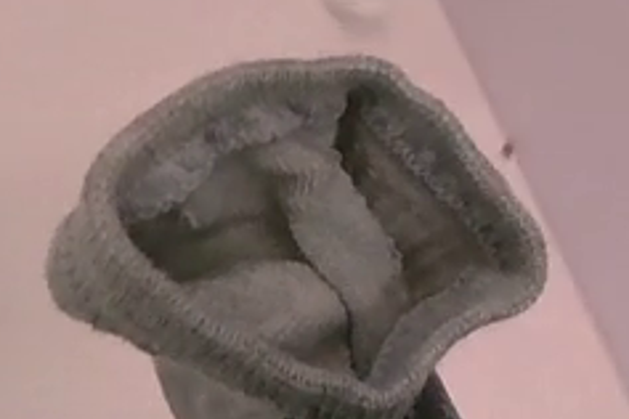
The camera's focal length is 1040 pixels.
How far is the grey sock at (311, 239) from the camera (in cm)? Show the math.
Real span ~ 4.5 cm
Endpoints: (161, 372), (452, 117)
Span in the image = sqrt((452 - 161)**2 + (372 - 117)**2) = 387 px
Depth = focal length * real span / span in the image = 1040 * 4.5 / 387 = 12.1 cm
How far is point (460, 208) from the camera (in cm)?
12.7
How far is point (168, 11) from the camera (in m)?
0.516
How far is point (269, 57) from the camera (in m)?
0.546
